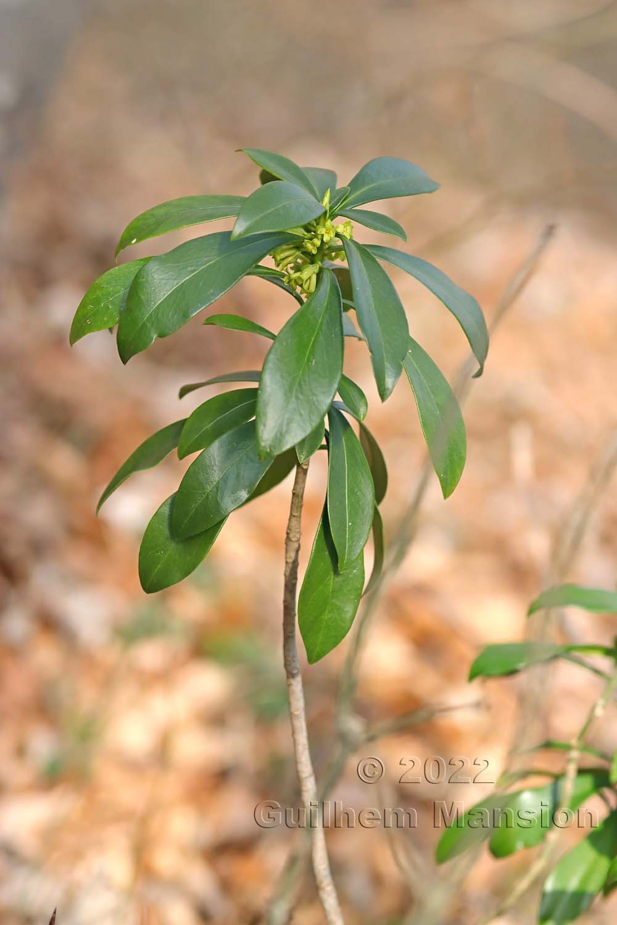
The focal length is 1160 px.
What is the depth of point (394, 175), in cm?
58.0
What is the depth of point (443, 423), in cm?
55.2
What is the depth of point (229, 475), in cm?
56.6
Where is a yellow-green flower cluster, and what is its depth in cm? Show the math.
Pixel: (311, 250)
Edge pixels: (286, 284), (346, 221)
Span in pixels = √((346 - 286)² + (284 - 221)²) = 87 px
Actual span ≈ 4.2 cm
Depth = focal length · actual span / span in pixels = 1160 · 4.2 / 87 = 56.0 cm
